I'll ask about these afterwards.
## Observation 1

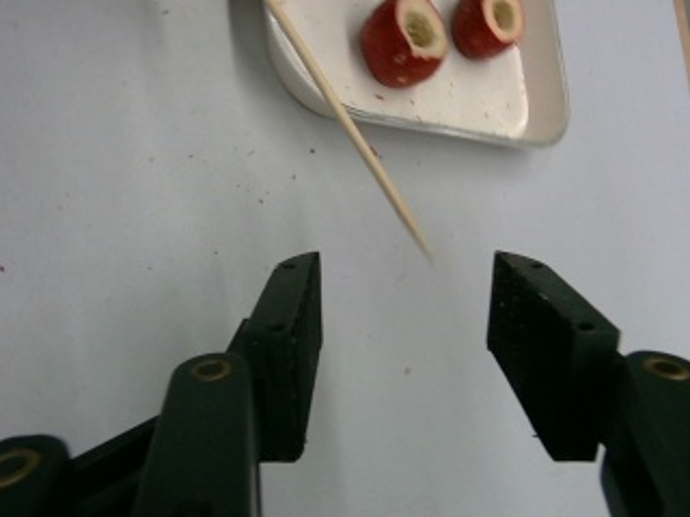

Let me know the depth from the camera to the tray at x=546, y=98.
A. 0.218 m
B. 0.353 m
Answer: A. 0.218 m
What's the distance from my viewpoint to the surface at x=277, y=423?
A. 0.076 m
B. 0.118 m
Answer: A. 0.076 m
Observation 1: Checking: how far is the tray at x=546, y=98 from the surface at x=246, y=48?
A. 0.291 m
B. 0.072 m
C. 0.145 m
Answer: C. 0.145 m
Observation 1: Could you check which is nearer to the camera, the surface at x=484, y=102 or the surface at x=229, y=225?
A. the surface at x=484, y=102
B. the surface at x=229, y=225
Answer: B. the surface at x=229, y=225
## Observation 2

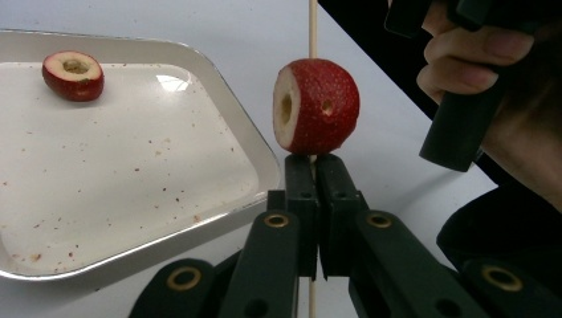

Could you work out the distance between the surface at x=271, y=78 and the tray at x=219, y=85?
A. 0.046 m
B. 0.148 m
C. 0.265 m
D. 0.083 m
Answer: D. 0.083 m
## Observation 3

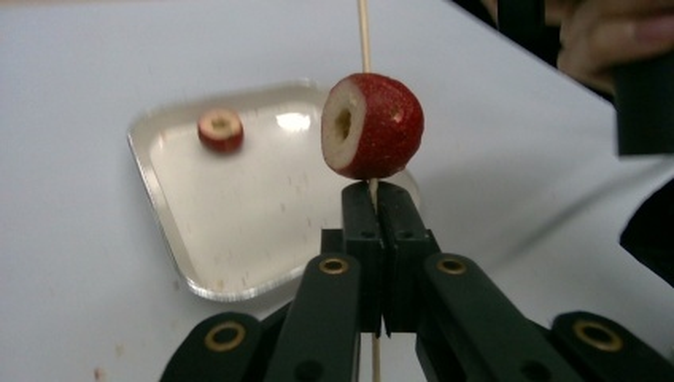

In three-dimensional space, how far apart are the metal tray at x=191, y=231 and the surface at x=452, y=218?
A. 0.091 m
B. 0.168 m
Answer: B. 0.168 m
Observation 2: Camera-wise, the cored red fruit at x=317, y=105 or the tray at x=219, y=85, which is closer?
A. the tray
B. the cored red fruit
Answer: B. the cored red fruit
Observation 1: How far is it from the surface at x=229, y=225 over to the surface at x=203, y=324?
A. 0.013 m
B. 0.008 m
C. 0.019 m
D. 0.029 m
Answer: D. 0.029 m
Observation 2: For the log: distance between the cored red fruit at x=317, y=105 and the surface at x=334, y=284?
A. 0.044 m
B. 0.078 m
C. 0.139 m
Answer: C. 0.139 m
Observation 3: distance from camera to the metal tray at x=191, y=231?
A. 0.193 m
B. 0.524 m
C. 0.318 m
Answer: A. 0.193 m
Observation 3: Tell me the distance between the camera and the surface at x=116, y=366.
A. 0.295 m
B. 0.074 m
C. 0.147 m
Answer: C. 0.147 m
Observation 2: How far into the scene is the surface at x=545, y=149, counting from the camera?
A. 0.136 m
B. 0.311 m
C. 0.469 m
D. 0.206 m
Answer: A. 0.136 m
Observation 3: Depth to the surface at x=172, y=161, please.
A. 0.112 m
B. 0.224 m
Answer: B. 0.224 m
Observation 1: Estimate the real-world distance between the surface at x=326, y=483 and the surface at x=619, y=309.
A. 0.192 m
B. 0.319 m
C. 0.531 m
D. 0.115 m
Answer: A. 0.192 m
